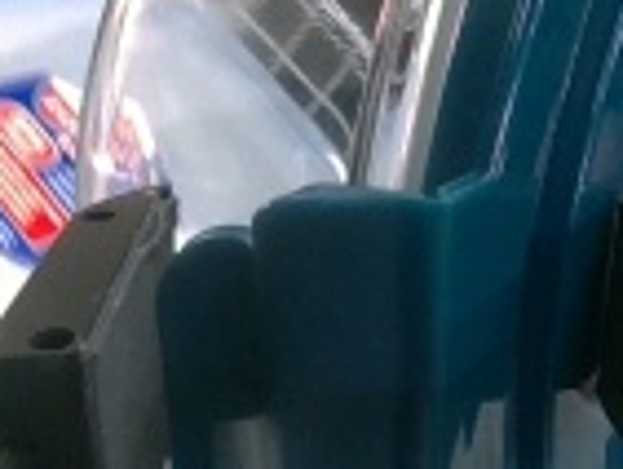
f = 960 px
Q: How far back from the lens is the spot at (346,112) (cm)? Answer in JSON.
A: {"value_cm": 10.2}
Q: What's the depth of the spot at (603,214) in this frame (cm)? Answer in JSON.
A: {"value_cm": 10.6}
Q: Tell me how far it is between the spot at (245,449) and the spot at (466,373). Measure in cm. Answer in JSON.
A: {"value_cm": 2.7}
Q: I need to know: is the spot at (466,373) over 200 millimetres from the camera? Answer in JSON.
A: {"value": false}
